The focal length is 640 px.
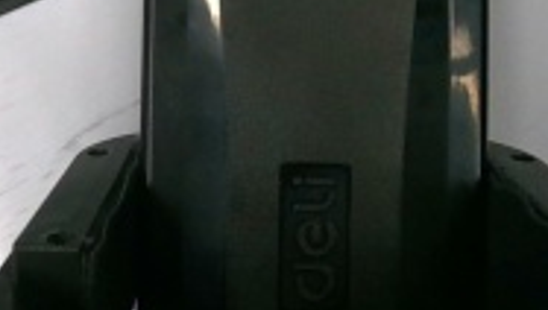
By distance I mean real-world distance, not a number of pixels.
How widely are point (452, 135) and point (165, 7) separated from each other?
3.9 cm

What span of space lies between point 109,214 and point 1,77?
0.057 meters

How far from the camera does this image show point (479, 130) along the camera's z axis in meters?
0.081

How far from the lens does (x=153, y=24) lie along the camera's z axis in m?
0.078

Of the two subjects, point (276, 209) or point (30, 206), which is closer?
point (276, 209)

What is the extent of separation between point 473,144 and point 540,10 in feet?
0.191

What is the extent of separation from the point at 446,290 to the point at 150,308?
36 mm

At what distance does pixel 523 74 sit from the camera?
12.4 cm

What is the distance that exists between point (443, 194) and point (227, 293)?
0.029 m

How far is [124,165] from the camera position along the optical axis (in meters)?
0.081

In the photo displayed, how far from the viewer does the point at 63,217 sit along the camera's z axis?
0.067m

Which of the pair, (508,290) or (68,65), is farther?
(68,65)

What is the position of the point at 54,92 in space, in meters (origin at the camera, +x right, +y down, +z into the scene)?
(-0.040, -0.011, 0.113)

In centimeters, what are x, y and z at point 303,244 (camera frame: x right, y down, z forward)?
(0.3, 1.1, 7.8)

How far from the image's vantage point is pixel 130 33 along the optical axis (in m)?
0.114

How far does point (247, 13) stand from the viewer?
0.077 metres

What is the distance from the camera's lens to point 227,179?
7.7 cm

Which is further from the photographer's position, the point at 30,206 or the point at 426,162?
the point at 30,206

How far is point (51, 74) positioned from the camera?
4.43 inches

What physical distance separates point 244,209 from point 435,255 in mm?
24

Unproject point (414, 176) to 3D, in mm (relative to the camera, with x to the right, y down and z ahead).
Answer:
(17, 3, 79)
